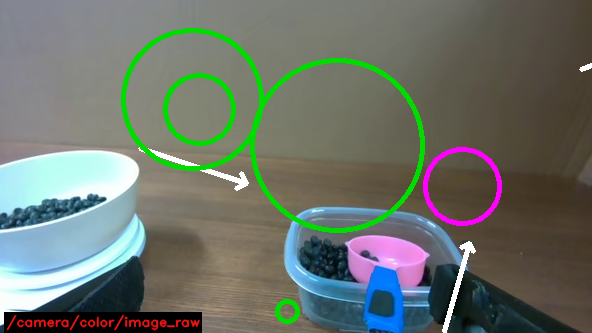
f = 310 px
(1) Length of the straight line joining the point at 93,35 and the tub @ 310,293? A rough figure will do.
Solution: 61 centimeters
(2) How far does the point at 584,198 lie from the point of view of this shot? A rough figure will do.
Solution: 55 centimeters
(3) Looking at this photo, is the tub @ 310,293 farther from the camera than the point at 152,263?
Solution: No
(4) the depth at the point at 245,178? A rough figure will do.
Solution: 55 centimeters
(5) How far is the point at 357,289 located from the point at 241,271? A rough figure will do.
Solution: 16 centimeters
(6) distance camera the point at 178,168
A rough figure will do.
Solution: 57 centimeters
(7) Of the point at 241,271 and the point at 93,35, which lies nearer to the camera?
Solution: The point at 241,271
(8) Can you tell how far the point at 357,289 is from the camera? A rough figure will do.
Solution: 24 centimeters
